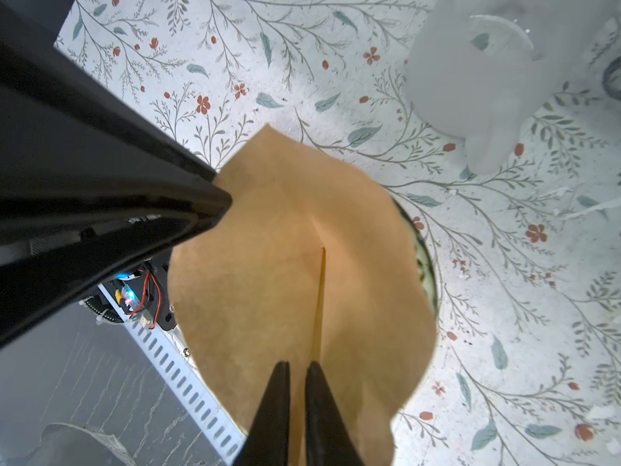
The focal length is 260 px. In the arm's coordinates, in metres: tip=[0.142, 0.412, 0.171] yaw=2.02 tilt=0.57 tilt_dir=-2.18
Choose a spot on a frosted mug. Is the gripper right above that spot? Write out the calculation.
Frosted mug: pixel (474, 72)
Where the gripper would land: (301, 366)
Offset right in the image ~ 0.084 m
Offset up in the image ~ 0.136 m
Image right, in the arm's axes = (cos(yaw), sin(yaw)) = (cos(2.02), sin(2.02)) = (-0.434, 0.901)
Image up, in the arm's axes = (-sin(yaw), cos(yaw)) = (-0.901, -0.434)
Move = offset right * image right + offset up * image up = 0.084 * (-0.434, 0.901) + 0.136 * (-0.901, -0.434) = (-0.159, 0.017) m
Goal = tip + move = (0.142, 0.412) + (-0.159, 0.017) = (-0.017, 0.429) m
Distance to move = sqrt((-0.159)**2 + 0.017**2) = 0.160 m
Lined up (within 0.02 m)? 0.160 >= 0.02, so no
